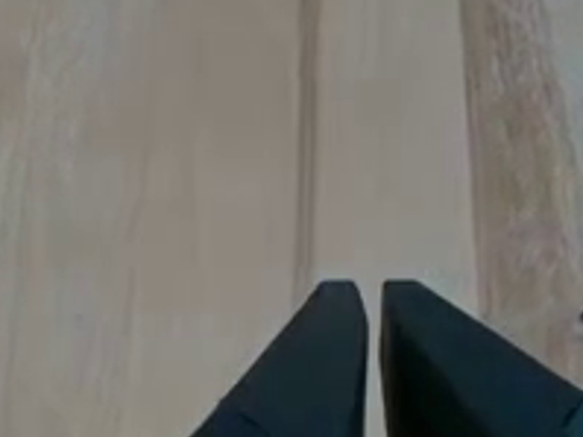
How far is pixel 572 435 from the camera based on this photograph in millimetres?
70

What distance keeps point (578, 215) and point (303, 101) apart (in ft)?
0.27

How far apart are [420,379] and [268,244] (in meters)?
0.17

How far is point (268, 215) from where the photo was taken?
260 mm

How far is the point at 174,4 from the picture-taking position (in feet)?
0.98

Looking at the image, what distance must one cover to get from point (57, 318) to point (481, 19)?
145 mm

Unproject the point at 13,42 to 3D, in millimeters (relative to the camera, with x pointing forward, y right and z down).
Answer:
(314, -94, -59)

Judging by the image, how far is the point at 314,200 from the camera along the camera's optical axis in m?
0.26

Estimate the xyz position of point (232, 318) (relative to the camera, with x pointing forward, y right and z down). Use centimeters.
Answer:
(25.1, -1.5, 2.6)

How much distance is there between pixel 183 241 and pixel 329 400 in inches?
7.53

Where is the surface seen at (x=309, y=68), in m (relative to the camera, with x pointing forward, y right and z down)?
(0.273, 0.005, -0.043)

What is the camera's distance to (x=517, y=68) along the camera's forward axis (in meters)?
0.25

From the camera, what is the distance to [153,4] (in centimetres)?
30.1

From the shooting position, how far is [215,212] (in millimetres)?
264

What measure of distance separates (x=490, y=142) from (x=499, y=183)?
1.2 cm

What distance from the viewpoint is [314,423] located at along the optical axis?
7.2cm

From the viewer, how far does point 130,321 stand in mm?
260
